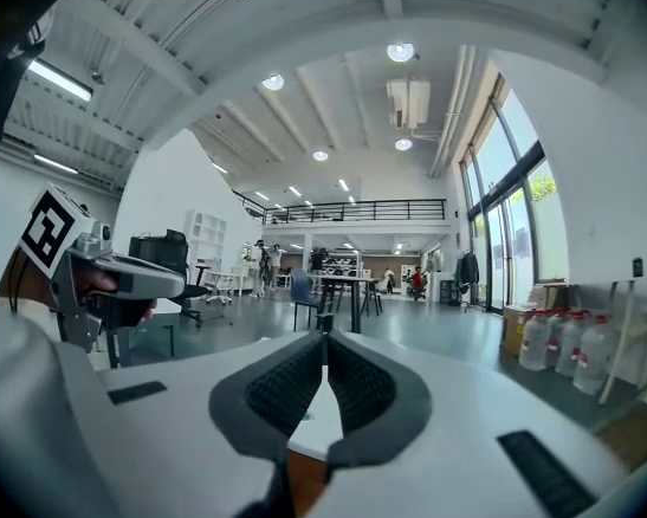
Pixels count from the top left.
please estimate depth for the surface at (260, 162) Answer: 7.88 m
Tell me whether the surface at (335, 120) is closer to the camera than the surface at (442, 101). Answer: no
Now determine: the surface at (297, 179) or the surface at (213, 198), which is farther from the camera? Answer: the surface at (297, 179)
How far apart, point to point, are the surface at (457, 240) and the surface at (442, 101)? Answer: 3.90 m
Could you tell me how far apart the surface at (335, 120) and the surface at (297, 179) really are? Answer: 3.19 m
